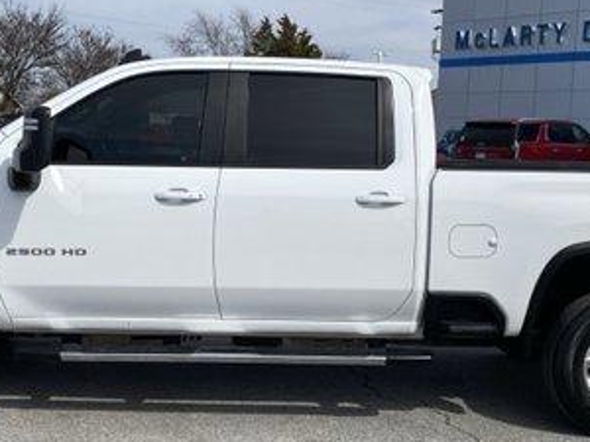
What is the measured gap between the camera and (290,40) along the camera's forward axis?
37.4 m

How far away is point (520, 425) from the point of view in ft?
18.2

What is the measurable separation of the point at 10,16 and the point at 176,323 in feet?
143

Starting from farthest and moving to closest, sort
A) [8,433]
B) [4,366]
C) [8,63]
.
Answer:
[8,63]
[4,366]
[8,433]

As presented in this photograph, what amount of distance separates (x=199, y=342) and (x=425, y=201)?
4.77 ft

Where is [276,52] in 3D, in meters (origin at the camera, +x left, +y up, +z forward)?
(0.71, 6.35, 37.06)

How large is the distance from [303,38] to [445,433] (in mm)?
33475

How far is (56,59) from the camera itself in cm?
4888

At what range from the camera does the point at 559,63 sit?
3354 cm

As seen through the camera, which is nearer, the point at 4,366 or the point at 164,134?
the point at 164,134

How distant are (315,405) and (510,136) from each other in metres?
17.3

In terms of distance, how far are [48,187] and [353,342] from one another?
73.3 inches

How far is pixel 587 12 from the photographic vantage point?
1287 inches

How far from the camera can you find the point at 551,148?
22.2 m

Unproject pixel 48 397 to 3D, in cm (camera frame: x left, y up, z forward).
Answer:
(146, -105, 574)

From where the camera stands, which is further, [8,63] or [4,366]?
[8,63]

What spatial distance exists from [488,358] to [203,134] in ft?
10.1

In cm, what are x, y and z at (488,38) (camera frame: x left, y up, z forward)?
(-699, 659, 3561)

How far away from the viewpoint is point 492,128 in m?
22.6

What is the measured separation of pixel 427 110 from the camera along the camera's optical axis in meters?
5.42

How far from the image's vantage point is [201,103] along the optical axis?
5351 millimetres

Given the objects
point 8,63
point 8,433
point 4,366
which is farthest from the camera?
point 8,63
